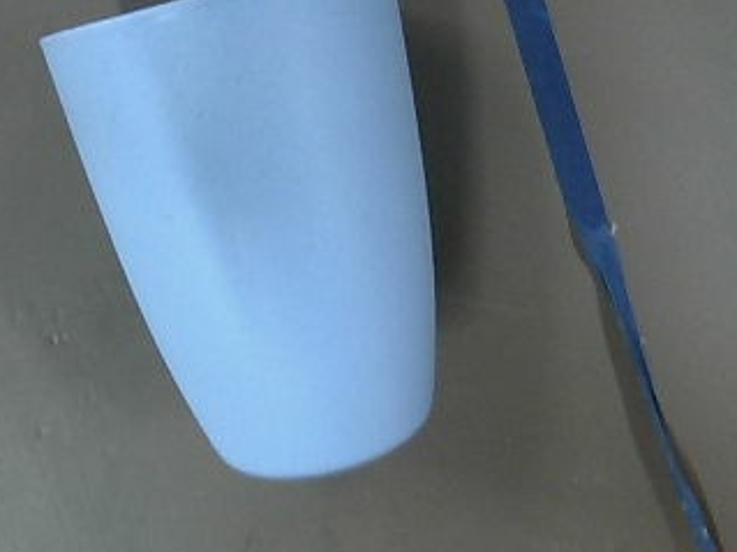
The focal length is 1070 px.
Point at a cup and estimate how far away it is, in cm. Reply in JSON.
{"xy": [239, 114], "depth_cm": 21.6}
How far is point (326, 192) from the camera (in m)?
0.223
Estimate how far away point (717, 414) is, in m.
0.292
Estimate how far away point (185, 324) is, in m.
0.236
